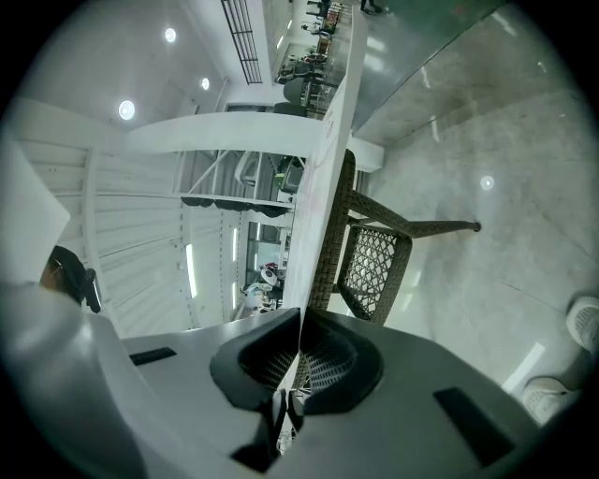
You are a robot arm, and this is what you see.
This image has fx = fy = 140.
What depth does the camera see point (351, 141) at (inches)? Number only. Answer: 41.5
